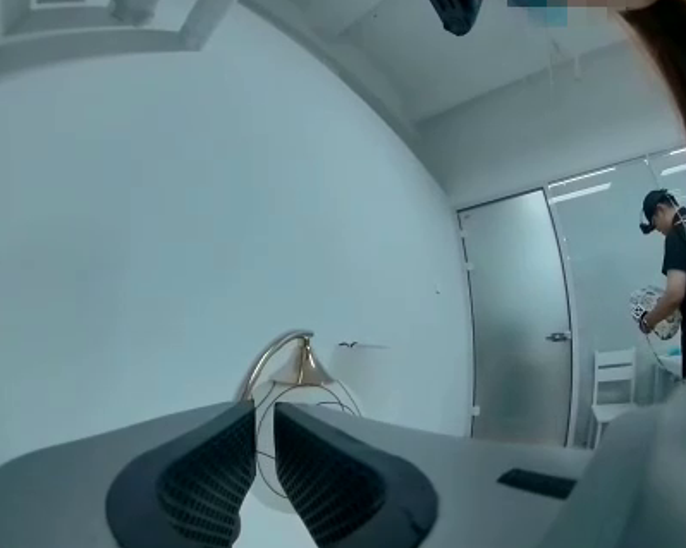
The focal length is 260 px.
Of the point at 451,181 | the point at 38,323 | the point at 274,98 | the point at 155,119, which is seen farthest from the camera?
the point at 451,181

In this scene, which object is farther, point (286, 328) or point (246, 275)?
point (286, 328)

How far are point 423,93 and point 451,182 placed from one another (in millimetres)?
961

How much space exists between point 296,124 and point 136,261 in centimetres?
75.3

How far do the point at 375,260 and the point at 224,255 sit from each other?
72.1cm

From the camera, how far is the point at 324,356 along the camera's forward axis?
0.797 metres

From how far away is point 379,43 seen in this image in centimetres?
184.1

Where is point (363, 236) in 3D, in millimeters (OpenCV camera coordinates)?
(88, -158, 1104)

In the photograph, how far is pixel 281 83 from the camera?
0.844 meters

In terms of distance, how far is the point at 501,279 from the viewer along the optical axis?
241.7 centimetres

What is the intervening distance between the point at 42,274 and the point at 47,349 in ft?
0.438

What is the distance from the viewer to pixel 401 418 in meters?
1.182

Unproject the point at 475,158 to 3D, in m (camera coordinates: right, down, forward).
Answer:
(1.402, -1.151, 2.551)

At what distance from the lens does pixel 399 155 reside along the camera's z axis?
1.705 meters

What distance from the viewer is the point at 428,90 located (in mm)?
2378

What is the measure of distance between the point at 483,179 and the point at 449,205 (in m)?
0.429

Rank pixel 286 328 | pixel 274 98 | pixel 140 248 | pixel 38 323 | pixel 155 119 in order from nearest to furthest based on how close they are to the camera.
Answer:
pixel 38 323, pixel 140 248, pixel 155 119, pixel 286 328, pixel 274 98

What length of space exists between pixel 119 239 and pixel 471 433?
3.036 metres

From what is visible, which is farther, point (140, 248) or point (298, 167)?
point (298, 167)

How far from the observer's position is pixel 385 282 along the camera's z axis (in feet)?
3.942

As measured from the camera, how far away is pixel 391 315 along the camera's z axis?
1.197m

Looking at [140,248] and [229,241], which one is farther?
[229,241]

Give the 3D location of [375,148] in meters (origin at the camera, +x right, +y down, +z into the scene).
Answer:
(0.204, -0.693, 1.400)
